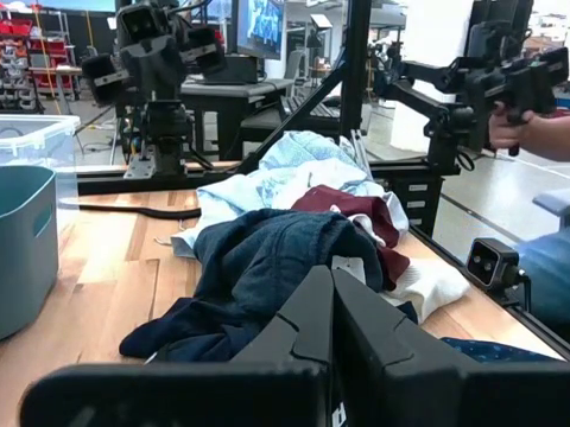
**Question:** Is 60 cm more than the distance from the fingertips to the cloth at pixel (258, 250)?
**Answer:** Yes.

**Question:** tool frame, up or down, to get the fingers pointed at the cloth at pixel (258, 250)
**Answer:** Down.

